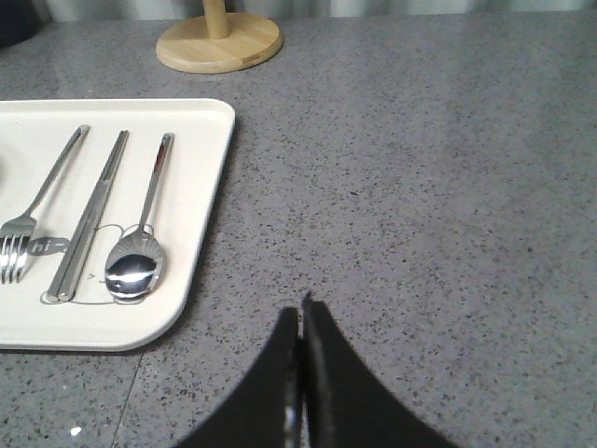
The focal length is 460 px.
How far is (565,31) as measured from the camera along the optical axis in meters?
0.542

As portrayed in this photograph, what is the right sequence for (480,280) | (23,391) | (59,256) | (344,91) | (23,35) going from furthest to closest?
(23,35), (344,91), (59,256), (480,280), (23,391)

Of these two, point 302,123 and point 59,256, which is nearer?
point 59,256

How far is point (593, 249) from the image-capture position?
302mm

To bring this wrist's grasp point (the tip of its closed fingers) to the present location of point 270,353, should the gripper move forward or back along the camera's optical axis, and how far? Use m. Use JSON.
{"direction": "back", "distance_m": 0.028}

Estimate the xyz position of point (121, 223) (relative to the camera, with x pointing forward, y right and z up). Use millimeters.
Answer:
(341, -128, -8)

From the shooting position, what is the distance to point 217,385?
9.72 inches

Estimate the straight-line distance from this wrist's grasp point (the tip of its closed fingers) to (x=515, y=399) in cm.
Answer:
17.2

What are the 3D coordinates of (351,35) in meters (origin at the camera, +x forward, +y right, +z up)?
(0.561, 0.068, 0.215)

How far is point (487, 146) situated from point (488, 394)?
222 mm

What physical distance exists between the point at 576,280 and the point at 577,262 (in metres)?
0.016

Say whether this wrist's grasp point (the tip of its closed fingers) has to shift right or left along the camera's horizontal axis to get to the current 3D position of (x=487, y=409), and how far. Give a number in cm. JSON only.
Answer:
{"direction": "right", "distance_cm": 9.3}

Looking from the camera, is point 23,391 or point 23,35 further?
point 23,35

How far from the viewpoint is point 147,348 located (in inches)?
10.43

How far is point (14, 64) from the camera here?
54.1 centimetres

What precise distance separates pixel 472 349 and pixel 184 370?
0.159 meters

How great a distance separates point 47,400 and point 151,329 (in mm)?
63

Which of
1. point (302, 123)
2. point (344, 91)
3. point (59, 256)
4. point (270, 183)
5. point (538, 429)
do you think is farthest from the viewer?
point (344, 91)

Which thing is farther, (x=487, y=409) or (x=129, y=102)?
(x=129, y=102)

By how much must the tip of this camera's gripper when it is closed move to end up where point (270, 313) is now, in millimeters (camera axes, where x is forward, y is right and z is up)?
(162, -18, -29)

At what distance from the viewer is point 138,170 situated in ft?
1.263

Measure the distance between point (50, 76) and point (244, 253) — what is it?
36.1cm

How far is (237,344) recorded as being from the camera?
264 millimetres

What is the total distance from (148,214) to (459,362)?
22.7cm

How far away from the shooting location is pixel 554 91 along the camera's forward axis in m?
0.445

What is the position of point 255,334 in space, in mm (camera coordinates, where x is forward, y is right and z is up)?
(268, -24, -71)

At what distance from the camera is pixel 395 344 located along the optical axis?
0.259 meters
